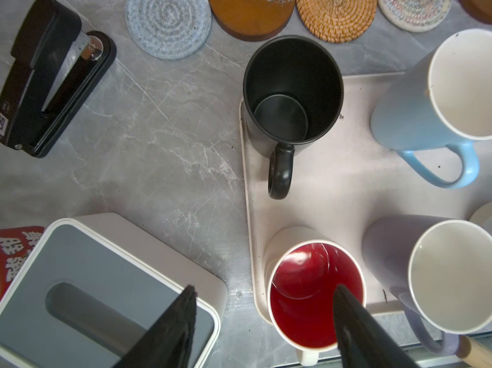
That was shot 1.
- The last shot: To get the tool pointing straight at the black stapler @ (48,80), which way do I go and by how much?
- Left 8.7 inches and up 3.1 inches
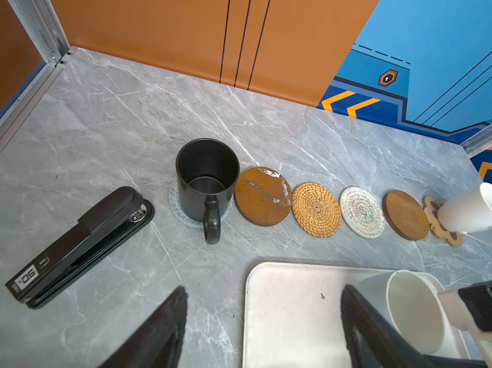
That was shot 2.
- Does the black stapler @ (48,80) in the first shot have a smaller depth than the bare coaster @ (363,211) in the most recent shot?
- Yes
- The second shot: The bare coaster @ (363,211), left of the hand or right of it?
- Right
